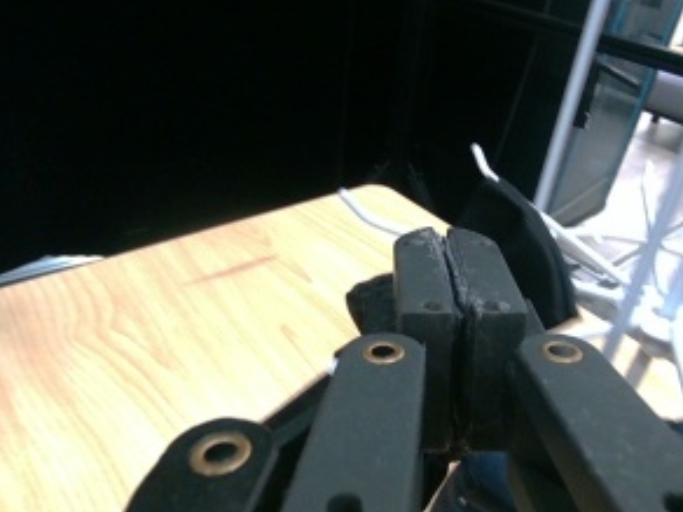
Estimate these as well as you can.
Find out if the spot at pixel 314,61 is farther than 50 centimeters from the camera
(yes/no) Yes.
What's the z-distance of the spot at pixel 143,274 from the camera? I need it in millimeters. Roughly 465 millimeters.
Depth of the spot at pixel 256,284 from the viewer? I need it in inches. Roughly 18.2 inches.
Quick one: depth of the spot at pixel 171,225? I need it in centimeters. Roughly 121.1 centimeters.
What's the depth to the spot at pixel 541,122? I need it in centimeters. Roughly 130.5 centimeters.
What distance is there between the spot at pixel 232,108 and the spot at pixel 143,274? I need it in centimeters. Roughly 78.2 centimeters.
